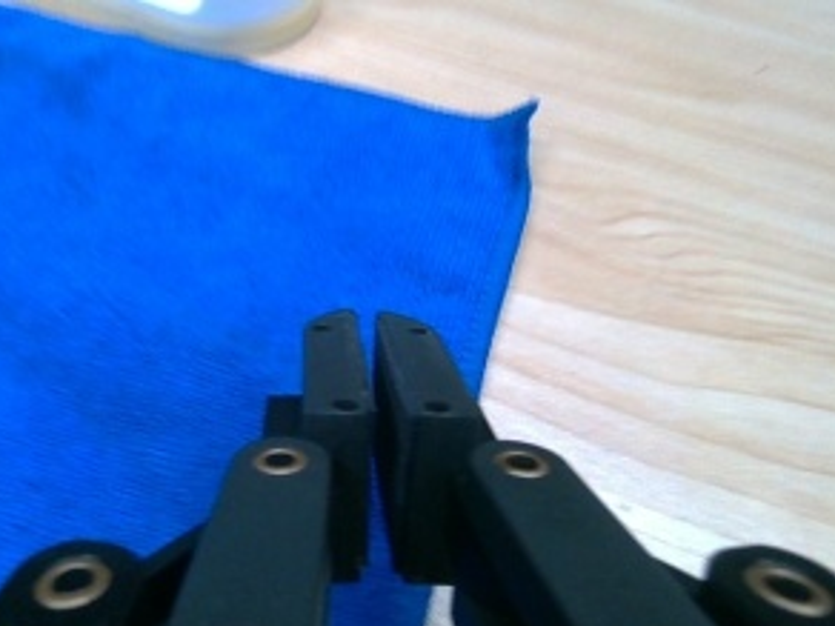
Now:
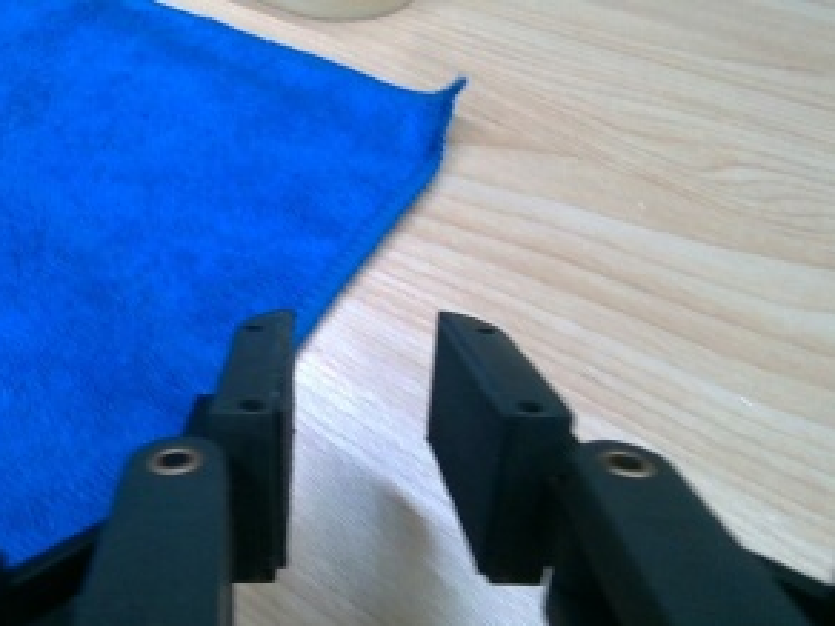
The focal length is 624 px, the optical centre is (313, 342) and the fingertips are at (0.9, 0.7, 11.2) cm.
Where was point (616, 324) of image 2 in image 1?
[496, 419]
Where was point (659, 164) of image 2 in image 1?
[557, 218]
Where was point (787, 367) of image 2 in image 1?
[670, 460]
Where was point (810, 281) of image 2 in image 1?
[703, 353]
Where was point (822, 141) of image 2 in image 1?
[728, 182]
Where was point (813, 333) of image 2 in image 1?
[702, 416]
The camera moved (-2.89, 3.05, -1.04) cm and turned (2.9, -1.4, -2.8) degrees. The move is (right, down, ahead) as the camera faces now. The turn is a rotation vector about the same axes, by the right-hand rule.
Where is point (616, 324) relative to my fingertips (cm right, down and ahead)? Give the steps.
Same point in image 1: (496, 419)
Lens distortion: small
With the camera's turn undone = (496, 419) rotated by (-2.9, 1.4, 2.8) degrees = (509, 461)
Parallax in y = 461 - 324 = 137 px
Pixels from centre = 461 - 342 = 119 px
Depth = (focal length · move down - pixels from centre · move ahead) / parallax = (624 · 3.05 - 119 · (-1.04)) / 137 = (1903.2 - (-123.76)) / 137 = 2026.96 / 137 = 14.8 cm
Right of the camera = (x - centre x) · depth / focal length = (616 - 313) · 14.8 / 624 = 7.2 cm
Down from the camera = (y - centre y) · depth / focal length = (324 - 342) · 14.8 / 624 = -0.4 cm
From the fingertips = (right, down, depth) - fingertips = (7.2, -0.4, 14.8) - (0.9, 0.7, 11.2) = (6.3, -1.1, 3.6) cm
Between the fingers? no
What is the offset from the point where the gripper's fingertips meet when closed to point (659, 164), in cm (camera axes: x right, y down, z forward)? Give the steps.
Same point in image 1: (557, 218)
Lens distortion: small
With the camera's turn undone = (557, 218) rotated by (-2.9, 1.4, 2.8) degrees = (578, 262)
Parallax in y = 262 - 164 = 98 px
Pixels from centre = 262 - 342 = -80 px
Depth = (focal length · move down - pixels from centre · move ahead) / parallax = (624 · 3.05 - (-80) · (-1.04)) / 98 = (1903.2 - 83.2) / 98 = 1820 / 98 = 18.6 cm
Right of the camera = (x - centre x) · depth / focal length = (659 - 313) · 18.6 / 624 = 10.3 cm
Down from the camera = (y - centre y) · depth / focal length = (164 - 342) · 18.6 / 624 = -5.3 cm
From the fingertips = (right, down, depth) - fingertips = (10.3, -5.3, 18.6) - (0.9, 0.7, 11.2) = (9.4, -6.0, 7.4) cm
Between the fingers? no
